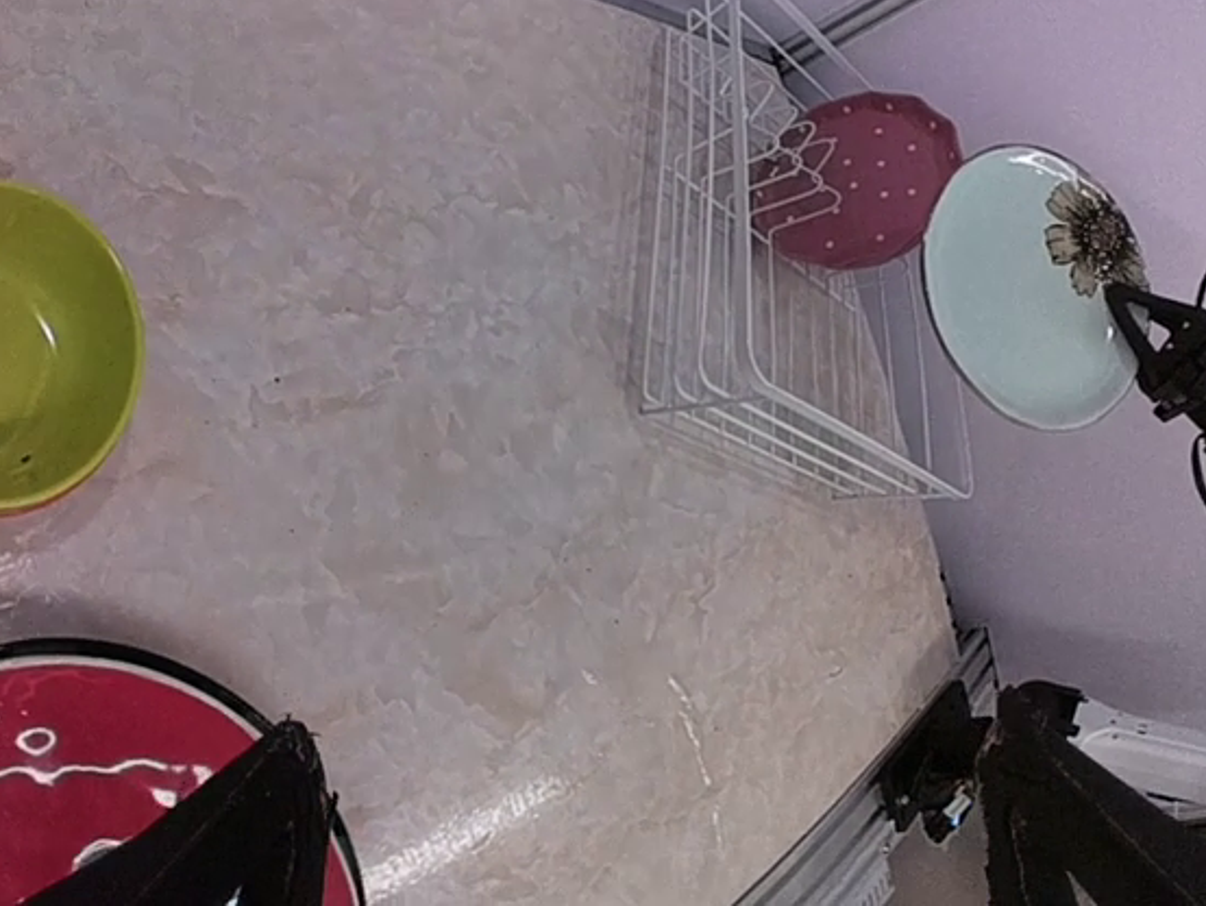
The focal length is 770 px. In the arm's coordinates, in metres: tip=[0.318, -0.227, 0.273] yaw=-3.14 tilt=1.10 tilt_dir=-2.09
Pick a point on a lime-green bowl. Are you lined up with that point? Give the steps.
Lime-green bowl: pixel (40, 312)
Where the gripper would land if it went straight down: (225, 706)
Offset right in the image ≈ -0.102 m
Offset up in the image ≈ 0.132 m
Image right, in the arm's axes = (cos(yaw), sin(yaw)) = (cos(-3.14), sin(-3.14)) = (-1.000, -0.002)
Image up, in the arm's axes = (-sin(yaw), cos(yaw)) = (0.002, -1.000)
Move = offset right × image right + offset up × image up = -0.102 × (-1.000, -0.002) + 0.132 × (0.002, -1.000) = (0.102, -0.132) m
Goal = tip + move = (0.318, -0.227) + (0.102, -0.132) = (0.420, -0.359) m
Distance to move = √(0.102² + (-0.132)²) = 0.167 m
Lined up (within 0.02 m)? 0.167 ≥ 0.02, so no
